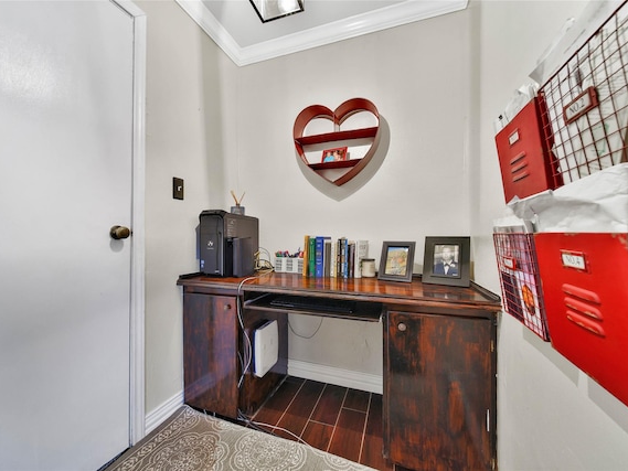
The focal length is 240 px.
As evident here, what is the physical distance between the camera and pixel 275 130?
6.54 ft

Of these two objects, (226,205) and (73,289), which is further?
(226,205)

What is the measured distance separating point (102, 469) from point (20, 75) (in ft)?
5.59

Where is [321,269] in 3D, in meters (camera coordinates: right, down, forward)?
(0.05, 0.23, 1.67)

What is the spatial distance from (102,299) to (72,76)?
1.00 metres

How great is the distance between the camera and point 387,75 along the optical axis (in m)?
1.71

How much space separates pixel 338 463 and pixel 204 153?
2002 millimetres

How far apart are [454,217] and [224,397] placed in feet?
5.74

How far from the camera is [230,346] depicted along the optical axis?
1.37 metres

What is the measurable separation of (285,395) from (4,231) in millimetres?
1648

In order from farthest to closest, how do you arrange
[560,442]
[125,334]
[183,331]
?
[183,331] > [125,334] > [560,442]

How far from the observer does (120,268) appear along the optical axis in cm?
123

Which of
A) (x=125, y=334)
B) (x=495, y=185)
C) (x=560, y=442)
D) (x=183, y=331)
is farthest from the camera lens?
(x=183, y=331)

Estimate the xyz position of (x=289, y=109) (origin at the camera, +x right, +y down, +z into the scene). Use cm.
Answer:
(-19, -100, 195)

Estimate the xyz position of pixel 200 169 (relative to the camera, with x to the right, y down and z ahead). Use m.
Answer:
(-0.80, -0.47, 1.73)

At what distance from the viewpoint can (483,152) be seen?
1187 mm

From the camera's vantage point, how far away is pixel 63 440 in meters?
1.02

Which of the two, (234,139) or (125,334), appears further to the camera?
(234,139)

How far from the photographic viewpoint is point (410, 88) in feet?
5.44

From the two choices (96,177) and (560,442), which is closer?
(560,442)

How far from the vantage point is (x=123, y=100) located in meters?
1.25

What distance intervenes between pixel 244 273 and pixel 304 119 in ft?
4.03

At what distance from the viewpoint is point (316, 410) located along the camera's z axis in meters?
1.52
